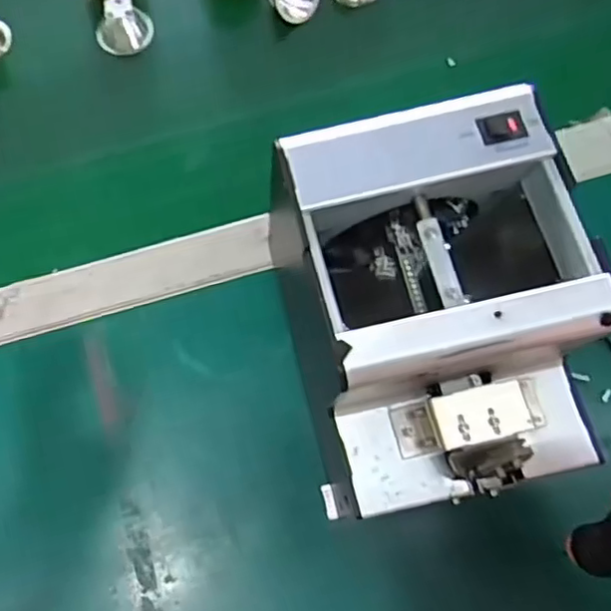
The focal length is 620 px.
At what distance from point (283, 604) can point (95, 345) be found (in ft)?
0.653

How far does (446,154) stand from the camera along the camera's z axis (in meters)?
0.302

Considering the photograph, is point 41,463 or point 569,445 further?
point 41,463

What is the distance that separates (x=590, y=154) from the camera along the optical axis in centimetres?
48.1

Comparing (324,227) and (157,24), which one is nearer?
(324,227)

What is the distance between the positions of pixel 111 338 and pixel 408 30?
334 millimetres

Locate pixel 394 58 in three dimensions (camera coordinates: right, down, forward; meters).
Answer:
(0.067, -0.195, 0.508)

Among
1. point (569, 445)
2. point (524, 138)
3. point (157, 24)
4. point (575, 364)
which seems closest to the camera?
point (524, 138)

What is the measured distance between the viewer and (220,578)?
1.257 feet

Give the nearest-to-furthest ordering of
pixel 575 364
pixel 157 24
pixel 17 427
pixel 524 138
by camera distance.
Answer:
pixel 524 138
pixel 17 427
pixel 575 364
pixel 157 24

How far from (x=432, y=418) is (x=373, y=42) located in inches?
13.14

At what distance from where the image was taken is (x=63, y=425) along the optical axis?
386 mm

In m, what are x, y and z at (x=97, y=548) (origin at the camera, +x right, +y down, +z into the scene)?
(-0.131, 0.153, 0.377)

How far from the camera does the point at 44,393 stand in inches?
15.16

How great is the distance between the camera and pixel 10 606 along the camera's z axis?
0.361 m

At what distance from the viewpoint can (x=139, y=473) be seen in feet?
1.286

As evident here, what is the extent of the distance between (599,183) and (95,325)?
1.233 feet

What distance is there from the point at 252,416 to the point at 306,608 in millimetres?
119

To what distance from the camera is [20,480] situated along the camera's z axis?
14.86 inches

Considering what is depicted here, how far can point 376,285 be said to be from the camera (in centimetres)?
39.9

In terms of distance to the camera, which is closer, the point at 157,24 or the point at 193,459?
the point at 193,459

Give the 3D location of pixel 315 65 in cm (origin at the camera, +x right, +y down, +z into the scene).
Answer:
(0.6, -19.7, 51.9)

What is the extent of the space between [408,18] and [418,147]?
0.256 metres
